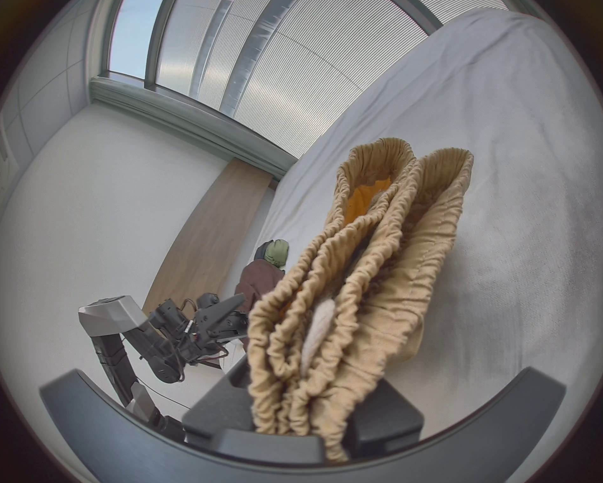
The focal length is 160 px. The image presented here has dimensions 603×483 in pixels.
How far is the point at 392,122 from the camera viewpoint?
0.339 m

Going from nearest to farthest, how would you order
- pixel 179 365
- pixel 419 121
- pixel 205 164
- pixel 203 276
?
pixel 179 365
pixel 419 121
pixel 203 276
pixel 205 164

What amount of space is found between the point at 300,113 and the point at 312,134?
0.183m

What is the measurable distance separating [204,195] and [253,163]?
1.650 ft

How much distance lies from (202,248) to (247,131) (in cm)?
93.6

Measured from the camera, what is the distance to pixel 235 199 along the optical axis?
115.9 cm

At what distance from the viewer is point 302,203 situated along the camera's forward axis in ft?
2.076

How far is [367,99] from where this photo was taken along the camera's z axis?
0.573 metres

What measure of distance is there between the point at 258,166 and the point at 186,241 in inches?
33.27

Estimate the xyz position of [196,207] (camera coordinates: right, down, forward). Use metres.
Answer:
(-0.712, -0.229, 0.992)

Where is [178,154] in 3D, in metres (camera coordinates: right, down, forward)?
(-1.022, -0.725, 1.070)

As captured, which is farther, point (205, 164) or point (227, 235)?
point (205, 164)

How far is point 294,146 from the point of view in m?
1.241

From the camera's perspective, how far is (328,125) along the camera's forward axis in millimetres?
1050

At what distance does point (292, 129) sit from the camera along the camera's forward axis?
112.1 centimetres

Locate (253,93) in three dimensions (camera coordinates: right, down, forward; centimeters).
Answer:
(-34.9, -106.7, 90.9)

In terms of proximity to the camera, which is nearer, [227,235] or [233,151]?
[227,235]

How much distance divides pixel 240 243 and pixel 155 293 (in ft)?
1.996

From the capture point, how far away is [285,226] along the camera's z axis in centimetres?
68.9

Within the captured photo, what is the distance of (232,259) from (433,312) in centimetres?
103.9

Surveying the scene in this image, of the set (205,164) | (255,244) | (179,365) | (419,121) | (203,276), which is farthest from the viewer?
(205,164)

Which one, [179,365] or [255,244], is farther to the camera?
[255,244]

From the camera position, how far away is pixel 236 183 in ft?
3.963
